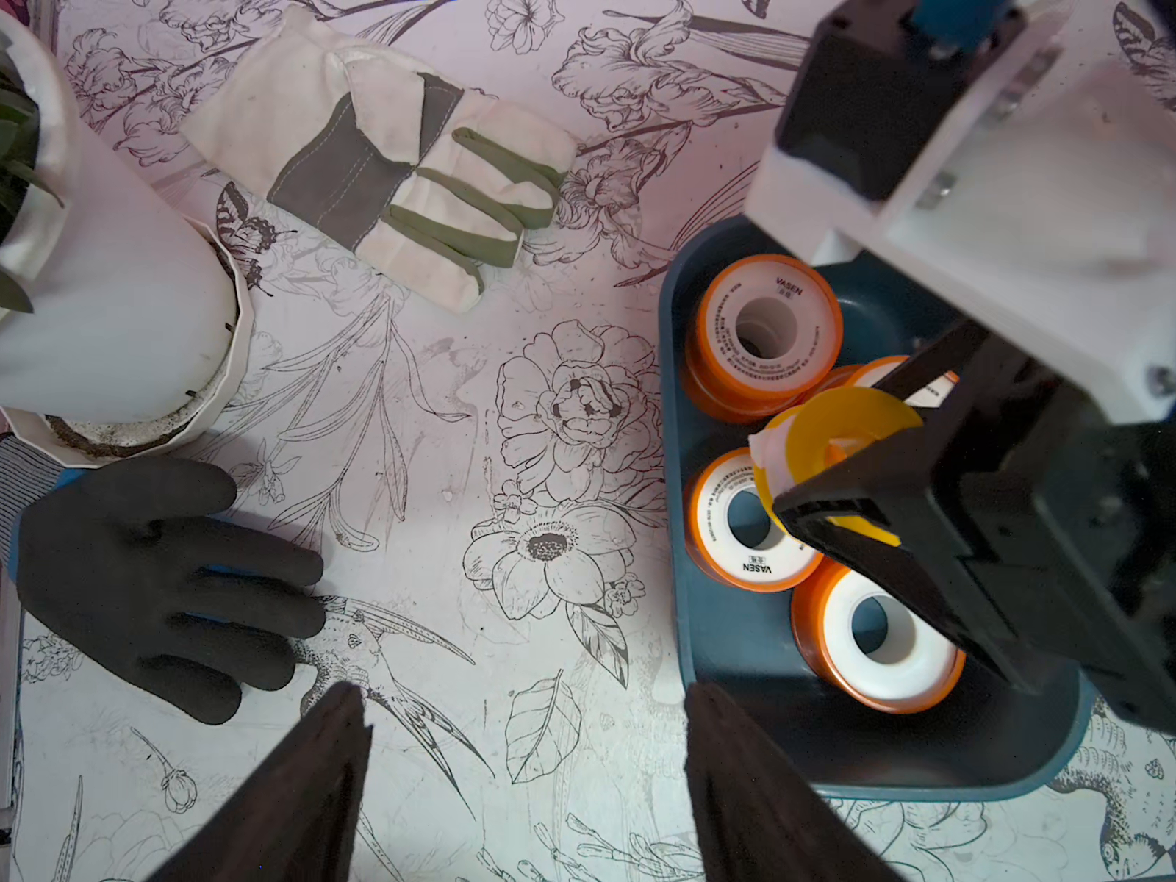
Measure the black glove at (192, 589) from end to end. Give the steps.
True span ≈ 17.1 cm
Opposite edges: (52, 492), (293, 659)
Span in pixels = √((293 − 52)² + (659 − 492)²) = 293 px
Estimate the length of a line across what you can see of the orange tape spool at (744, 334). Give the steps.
True span ≈ 7.2 cm
Opposite edges: (695, 316), (831, 367)
Span in pixels = √((831 − 695)² + (367 − 316)²) = 145 px
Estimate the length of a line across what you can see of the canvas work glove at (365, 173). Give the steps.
True span ≈ 13.7 cm
Opposite edges: (328, 236), (429, 67)
Span in pixels = √((429 − 328)² + (236 − 67)²) = 197 px
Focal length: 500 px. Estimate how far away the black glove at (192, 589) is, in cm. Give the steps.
Distance = focal length × true span ÷ span in pixels = 500 × 17.1 ÷ 293 = 29.2 cm
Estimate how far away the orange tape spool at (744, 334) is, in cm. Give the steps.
Distance = focal length × true span ÷ span in pixels = 500 × 7.2 ÷ 145 = 24.8 cm
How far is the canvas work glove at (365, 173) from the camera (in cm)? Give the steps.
Distance = focal length × true span ÷ span in pixels = 500 × 13.7 ÷ 197 = 34.8 cm
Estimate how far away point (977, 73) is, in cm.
9.1
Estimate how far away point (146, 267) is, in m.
0.251
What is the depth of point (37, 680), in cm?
30.2
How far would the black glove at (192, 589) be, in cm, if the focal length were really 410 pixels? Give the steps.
Distance = focal length × true span ÷ span in pixels = 410 × 17.1 ÷ 293 = 23.9 cm
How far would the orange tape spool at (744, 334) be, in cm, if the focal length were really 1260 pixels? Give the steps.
Distance = focal length × true span ÷ span in pixels = 1260 × 7.2 ÷ 145 = 62.6 cm
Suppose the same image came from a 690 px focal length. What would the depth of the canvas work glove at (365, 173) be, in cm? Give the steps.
Distance = focal length × true span ÷ span in pixels = 690 × 13.7 ÷ 197 = 48.0 cm
